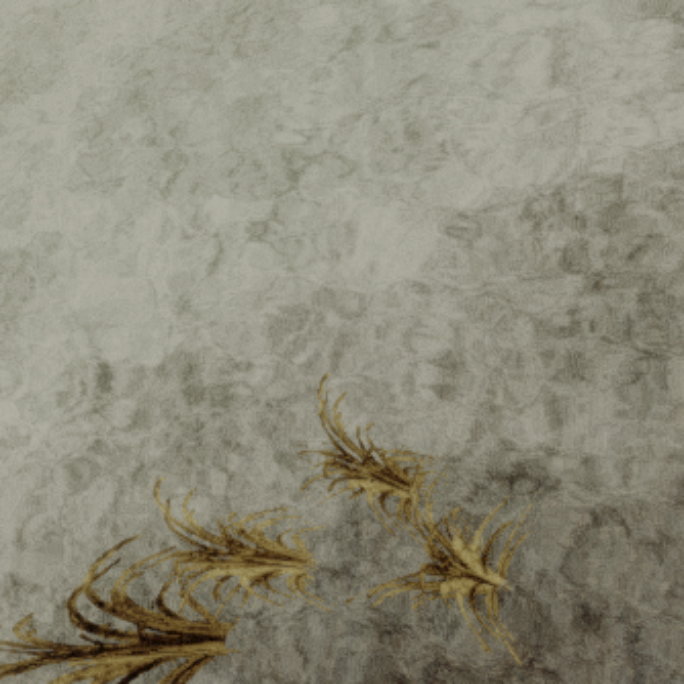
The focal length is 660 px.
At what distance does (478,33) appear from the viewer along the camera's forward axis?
481 centimetres

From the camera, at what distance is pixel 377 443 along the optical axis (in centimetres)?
412

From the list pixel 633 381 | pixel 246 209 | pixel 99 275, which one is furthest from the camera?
pixel 99 275

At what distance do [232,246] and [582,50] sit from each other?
115 inches

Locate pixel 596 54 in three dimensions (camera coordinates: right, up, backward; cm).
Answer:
(173, 198, -436)

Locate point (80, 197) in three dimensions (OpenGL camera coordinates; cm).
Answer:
(-253, 142, -608)

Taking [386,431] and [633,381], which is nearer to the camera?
[633,381]

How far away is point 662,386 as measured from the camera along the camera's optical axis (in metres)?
3.58

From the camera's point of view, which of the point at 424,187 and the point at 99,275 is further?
the point at 99,275

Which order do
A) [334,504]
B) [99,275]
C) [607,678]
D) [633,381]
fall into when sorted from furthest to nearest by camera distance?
[99,275], [334,504], [633,381], [607,678]

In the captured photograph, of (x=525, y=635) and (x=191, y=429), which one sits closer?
(x=525, y=635)

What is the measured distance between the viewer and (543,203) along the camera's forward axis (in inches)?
164

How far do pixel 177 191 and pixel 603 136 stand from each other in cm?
343

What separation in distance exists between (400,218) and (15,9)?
22.3 feet

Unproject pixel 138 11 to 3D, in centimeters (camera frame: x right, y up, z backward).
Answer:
(-227, 370, -677)

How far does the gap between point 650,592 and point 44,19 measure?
8.46 meters

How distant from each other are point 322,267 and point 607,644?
274 cm

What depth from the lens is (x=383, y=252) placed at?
4.55 meters

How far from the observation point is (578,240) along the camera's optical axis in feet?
13.2

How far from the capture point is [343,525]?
403 cm

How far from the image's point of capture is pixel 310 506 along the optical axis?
13.6 feet

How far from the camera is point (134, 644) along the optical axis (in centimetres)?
333

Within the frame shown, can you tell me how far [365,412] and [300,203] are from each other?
1757 millimetres
